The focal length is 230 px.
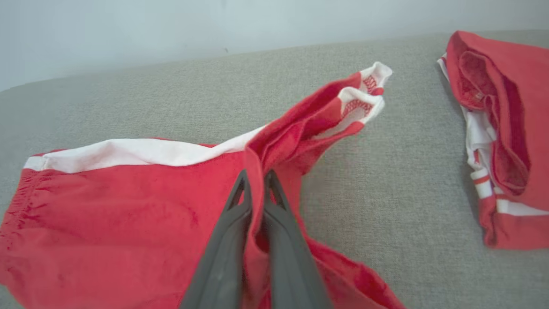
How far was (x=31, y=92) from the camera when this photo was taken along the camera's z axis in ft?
1.282

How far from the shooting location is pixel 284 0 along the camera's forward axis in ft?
1.332

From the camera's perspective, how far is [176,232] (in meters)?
0.168

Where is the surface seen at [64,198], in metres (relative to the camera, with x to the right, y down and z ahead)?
(-0.177, 0.037, 0.178)

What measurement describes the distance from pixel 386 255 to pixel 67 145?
0.361 meters

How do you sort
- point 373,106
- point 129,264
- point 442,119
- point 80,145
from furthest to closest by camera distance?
1. point 80,145
2. point 442,119
3. point 129,264
4. point 373,106

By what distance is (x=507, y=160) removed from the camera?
5.81 inches

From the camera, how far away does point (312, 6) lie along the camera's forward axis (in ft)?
1.346

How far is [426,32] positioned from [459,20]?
5.2 cm

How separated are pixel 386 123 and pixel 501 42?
4.90 inches

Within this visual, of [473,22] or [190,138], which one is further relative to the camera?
[473,22]

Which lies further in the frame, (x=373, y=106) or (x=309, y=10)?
(x=309, y=10)

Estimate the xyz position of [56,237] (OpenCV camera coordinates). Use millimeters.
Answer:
(-172, 65, 164)

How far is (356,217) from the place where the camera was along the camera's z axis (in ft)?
0.553

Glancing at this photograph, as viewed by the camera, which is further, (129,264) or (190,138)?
(190,138)

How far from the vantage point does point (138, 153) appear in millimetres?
202

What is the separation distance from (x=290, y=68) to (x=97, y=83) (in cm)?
30.3

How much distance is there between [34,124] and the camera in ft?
1.025

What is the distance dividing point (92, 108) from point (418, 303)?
0.412 meters

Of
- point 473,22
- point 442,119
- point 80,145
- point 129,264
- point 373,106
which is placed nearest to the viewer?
point 373,106

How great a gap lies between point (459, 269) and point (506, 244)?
0.106 ft

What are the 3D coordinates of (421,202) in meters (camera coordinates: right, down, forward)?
(0.108, 0.035, 0.168)

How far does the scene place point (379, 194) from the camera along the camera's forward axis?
17.6cm
